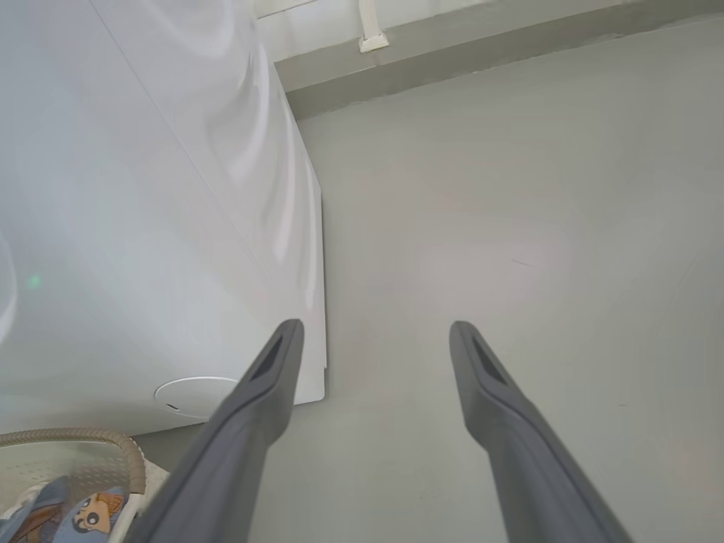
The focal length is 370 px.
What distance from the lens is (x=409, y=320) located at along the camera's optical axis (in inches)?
20.02

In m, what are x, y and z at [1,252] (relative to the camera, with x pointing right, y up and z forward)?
(-0.244, 0.013, 0.245)

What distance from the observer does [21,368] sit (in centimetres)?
31.4

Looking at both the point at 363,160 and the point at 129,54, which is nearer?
the point at 129,54

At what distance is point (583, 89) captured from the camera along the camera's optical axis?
79.0 cm

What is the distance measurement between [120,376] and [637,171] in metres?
0.765

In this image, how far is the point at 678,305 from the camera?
43.1 centimetres

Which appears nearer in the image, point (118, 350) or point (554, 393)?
point (118, 350)

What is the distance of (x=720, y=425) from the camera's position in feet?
1.107

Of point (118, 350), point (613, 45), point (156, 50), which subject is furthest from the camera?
point (613, 45)

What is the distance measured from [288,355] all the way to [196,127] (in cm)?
23.4

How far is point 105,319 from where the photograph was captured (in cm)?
28.0

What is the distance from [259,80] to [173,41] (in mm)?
234

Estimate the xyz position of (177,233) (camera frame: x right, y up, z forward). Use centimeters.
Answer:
(-11.4, 2.3, 23.0)

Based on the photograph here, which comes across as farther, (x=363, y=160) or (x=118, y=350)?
(x=363, y=160)

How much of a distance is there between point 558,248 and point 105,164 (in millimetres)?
534

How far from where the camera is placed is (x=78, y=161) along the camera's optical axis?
0.191m

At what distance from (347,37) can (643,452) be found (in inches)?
45.22

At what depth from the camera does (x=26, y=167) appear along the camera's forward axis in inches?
7.45

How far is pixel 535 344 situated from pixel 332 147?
64.0 cm

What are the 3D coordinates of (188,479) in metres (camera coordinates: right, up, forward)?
(-0.029, -0.035, 0.059)

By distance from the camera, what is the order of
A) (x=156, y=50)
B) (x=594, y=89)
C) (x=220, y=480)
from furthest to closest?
(x=594, y=89) > (x=156, y=50) > (x=220, y=480)

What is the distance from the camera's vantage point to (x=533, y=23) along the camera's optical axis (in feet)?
2.925
